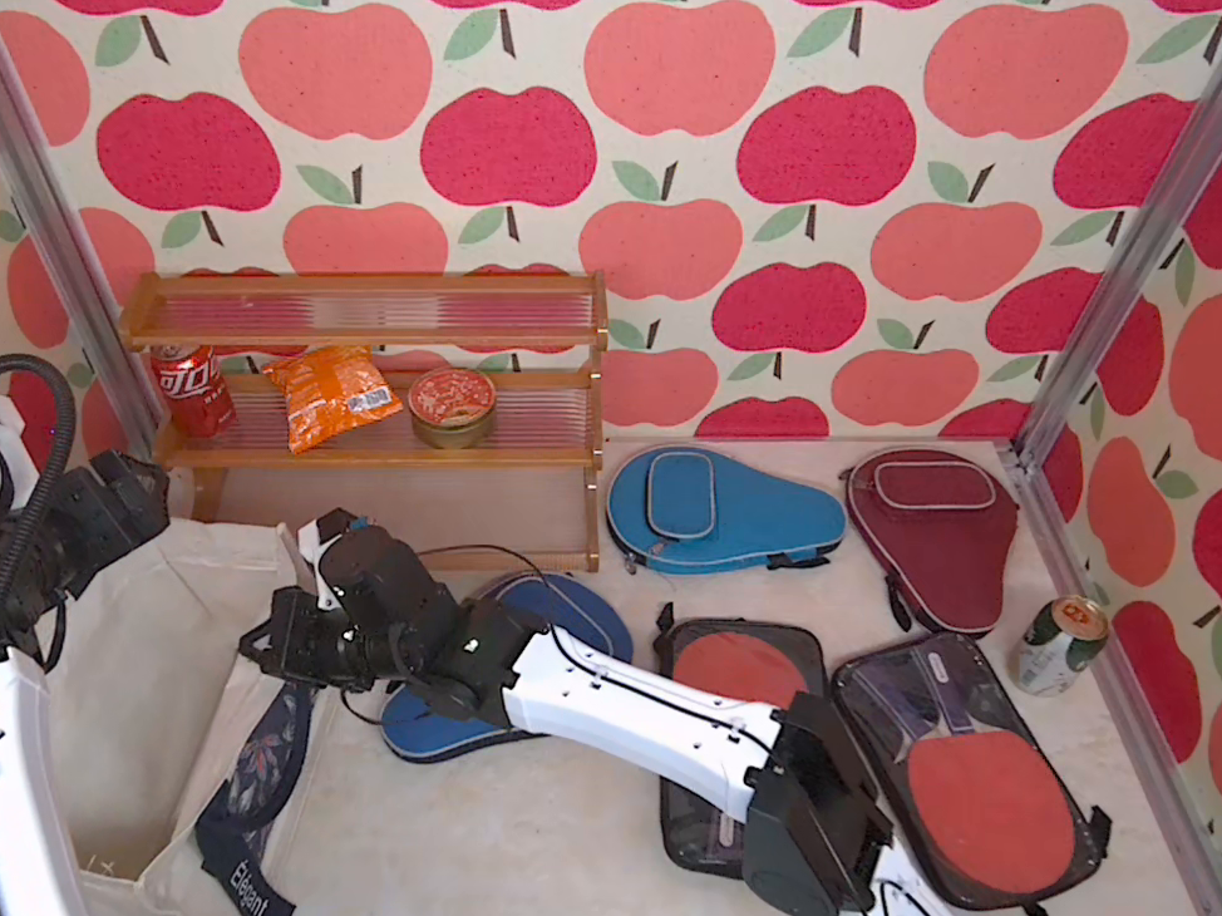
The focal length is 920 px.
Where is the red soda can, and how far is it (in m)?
(191, 382), 0.957 m
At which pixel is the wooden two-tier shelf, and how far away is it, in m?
(499, 372), 1.196 m
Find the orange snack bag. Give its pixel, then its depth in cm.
(330, 392), 100.6 cm
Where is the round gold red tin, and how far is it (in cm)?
(449, 409), 100.3 cm
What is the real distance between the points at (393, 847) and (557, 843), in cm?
16.3
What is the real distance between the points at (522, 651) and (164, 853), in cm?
28.6
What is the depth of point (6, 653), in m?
0.45
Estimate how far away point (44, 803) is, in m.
0.44
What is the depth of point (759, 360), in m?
1.19
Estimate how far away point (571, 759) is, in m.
0.95
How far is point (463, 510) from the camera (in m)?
1.15
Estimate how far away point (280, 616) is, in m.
0.77
